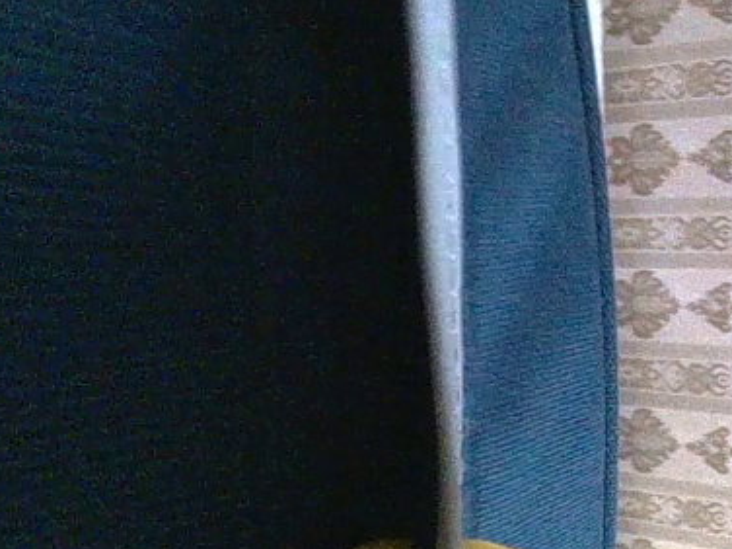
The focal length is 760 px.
Relative to the camera, the spot at pixel [705, 131] is deeper than the spot at pixel [182, 501] by 603 mm.
The distance from the camera to the spot at pixel [248, 511] is 83 mm.
The estimated depth of the spot at pixel [182, 497] from the camera is 78 mm.
A straight line from the spot at pixel [248, 511] to the spot at pixel [182, 497] would be 8 mm long.
The depth at the spot at pixel [150, 329] is 79 mm.
Of the spot at pixel [176, 394] and the spot at pixel [686, 160], the shallower in depth is the spot at pixel [176, 394].
Measured point to point, the spot at pixel [176, 394] and the spot at pixel [182, 501] are 11 mm apart.
